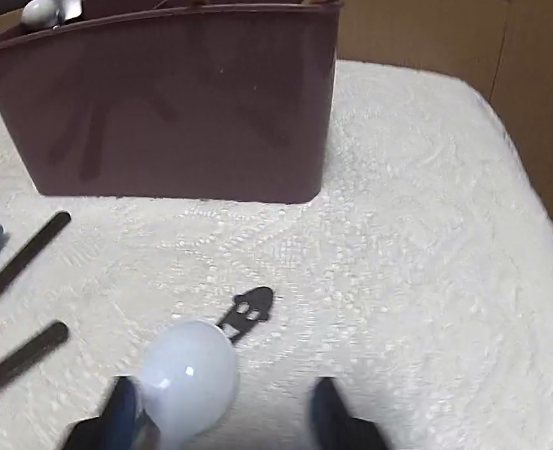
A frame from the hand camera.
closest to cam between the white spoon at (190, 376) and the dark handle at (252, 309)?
white spoon
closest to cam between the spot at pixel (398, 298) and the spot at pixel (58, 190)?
spot at pixel (398, 298)
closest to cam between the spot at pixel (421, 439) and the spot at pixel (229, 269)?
spot at pixel (421, 439)
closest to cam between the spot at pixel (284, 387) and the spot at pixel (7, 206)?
spot at pixel (284, 387)
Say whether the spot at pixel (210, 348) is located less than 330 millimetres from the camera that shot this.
yes
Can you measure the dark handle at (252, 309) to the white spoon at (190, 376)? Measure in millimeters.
41
